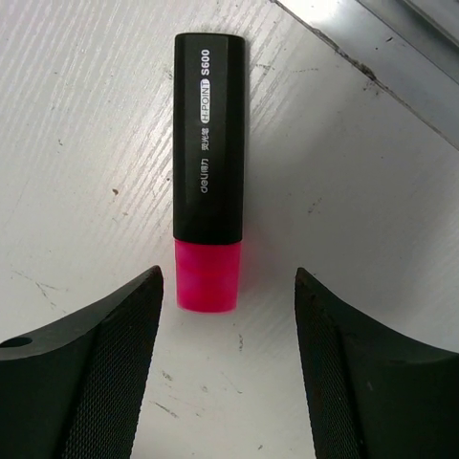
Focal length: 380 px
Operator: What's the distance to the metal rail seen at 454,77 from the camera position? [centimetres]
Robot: approximately 14 cm
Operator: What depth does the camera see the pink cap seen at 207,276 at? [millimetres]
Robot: approximately 150 mm
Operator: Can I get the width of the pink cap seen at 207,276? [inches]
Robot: approximately 1 in
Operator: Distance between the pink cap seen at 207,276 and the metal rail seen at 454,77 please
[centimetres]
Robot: approximately 12 cm
